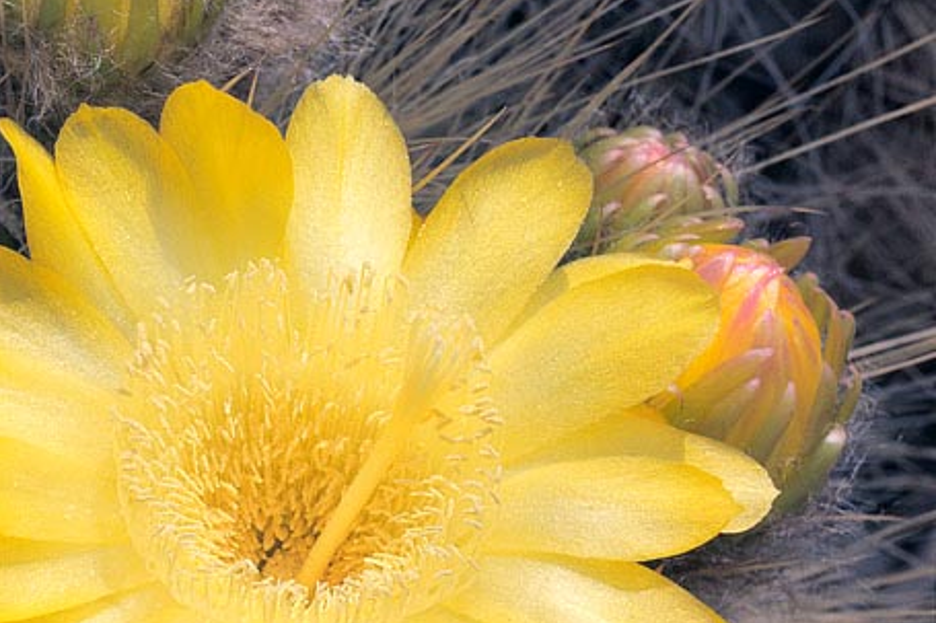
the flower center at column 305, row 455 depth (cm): 23
